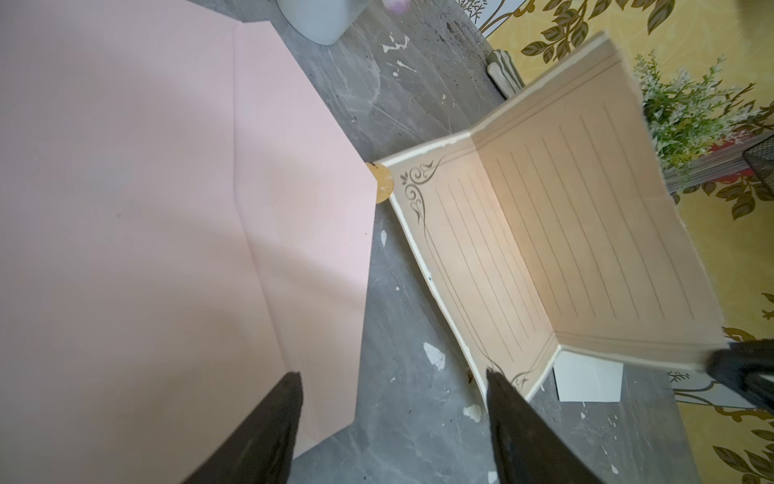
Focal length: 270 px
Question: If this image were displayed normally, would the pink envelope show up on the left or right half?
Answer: left

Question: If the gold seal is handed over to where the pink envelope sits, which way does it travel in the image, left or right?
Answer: left

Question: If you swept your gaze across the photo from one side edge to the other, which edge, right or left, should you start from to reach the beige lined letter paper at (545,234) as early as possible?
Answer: right

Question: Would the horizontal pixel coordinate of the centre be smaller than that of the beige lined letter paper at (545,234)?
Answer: yes

